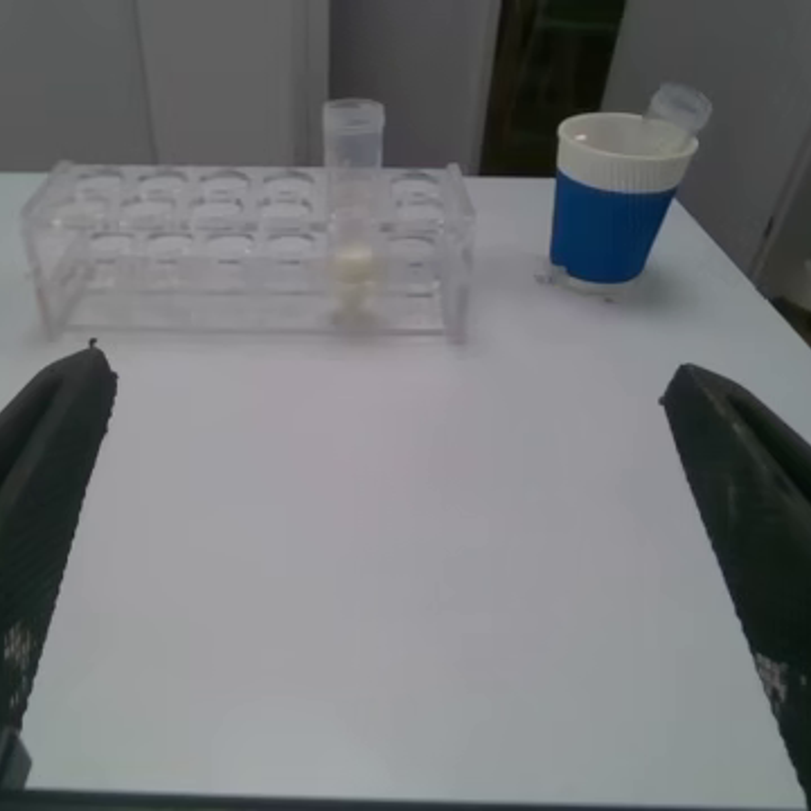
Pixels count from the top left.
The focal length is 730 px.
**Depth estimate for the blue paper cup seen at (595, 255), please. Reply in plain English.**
In this image, the depth of the blue paper cup seen at (595, 255) is roughly 44.2cm.

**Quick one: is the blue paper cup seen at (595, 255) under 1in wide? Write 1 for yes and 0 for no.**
0

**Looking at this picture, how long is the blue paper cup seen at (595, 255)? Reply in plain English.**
The estimate for the length of the blue paper cup seen at (595, 255) is 10.4cm.

